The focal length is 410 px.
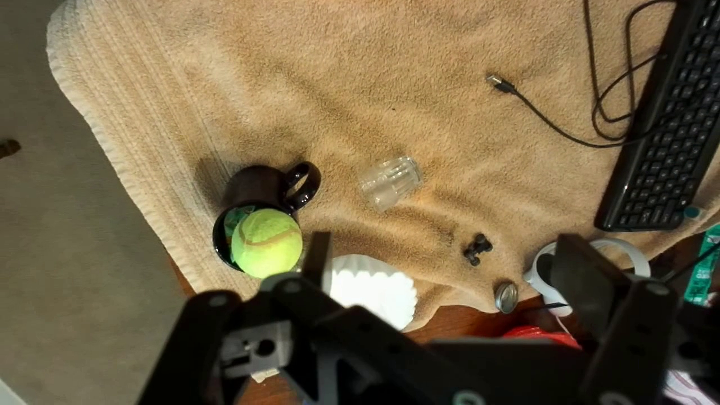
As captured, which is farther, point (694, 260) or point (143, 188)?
point (694, 260)

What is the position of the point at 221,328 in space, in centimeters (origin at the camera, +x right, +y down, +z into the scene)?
(-3.3, 2.9, 9.6)

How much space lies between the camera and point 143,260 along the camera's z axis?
4.382 ft

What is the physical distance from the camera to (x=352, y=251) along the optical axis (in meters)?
0.511

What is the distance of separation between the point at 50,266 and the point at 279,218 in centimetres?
130.9

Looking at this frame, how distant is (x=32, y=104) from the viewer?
1.089 m

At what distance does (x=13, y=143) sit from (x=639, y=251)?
144.7 cm

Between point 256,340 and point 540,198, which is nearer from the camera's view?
point 256,340

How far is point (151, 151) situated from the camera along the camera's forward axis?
432mm

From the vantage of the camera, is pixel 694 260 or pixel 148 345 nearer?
pixel 694 260

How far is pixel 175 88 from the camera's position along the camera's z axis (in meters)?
0.411

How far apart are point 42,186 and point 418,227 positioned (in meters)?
1.194

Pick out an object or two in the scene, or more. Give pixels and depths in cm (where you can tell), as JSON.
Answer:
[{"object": "black keyboard", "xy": [664, 129], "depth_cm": 50.5}, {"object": "cable", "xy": [540, 112]}]

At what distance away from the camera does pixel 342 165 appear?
47.1 centimetres

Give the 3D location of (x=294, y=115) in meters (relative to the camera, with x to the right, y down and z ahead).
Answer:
(-0.072, -0.094, 0.436)

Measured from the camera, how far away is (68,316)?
1.382m

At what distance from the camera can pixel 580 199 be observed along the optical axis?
548 mm

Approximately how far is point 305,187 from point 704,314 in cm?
33.0
